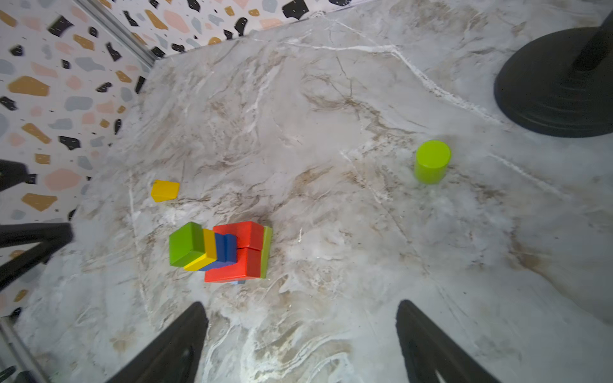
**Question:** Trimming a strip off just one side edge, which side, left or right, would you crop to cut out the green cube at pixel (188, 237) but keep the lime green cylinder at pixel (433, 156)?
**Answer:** Left

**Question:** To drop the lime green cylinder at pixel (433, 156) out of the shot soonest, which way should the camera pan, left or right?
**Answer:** Left

